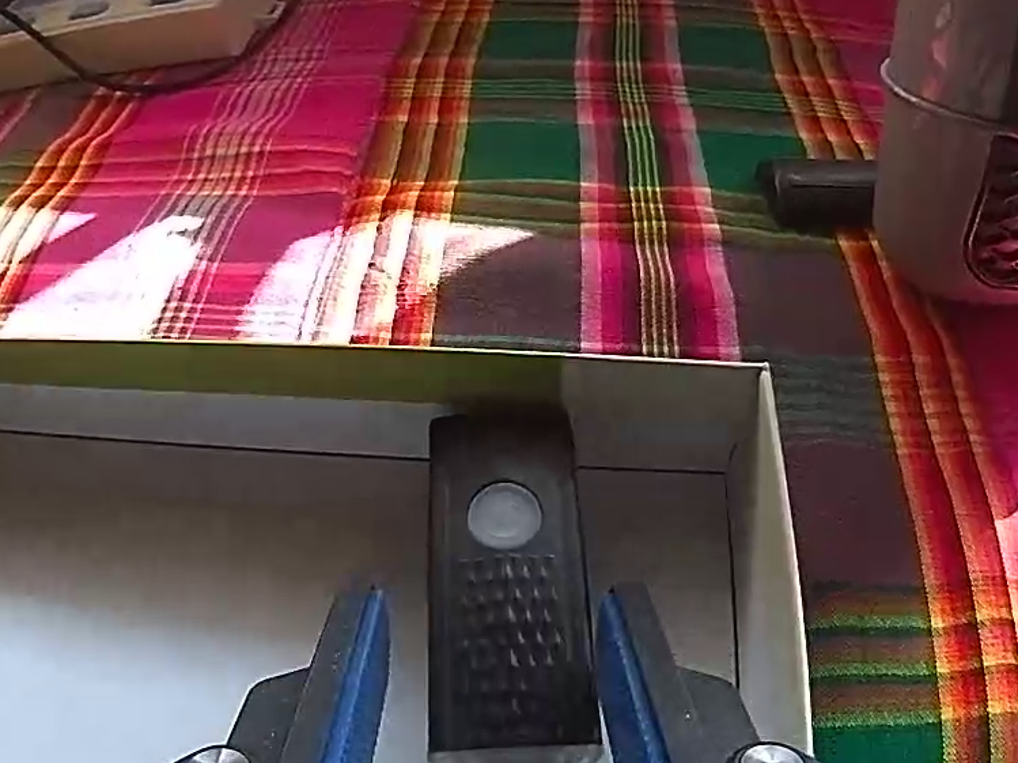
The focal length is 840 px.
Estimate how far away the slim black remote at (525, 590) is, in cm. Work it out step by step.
Physical size: about 2.6 cm
Edge pixels: (430, 595), (586, 587)
Size in pixels = sqrt((586 - 430)^2 + (595 - 587)^2) = 156 px
Distance from the camera = focal length * physical size / size in pixels = 840 * 2.6 / 156 = 14.0 cm
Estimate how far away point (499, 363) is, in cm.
15.3
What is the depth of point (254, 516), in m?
0.17
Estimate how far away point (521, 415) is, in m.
0.16
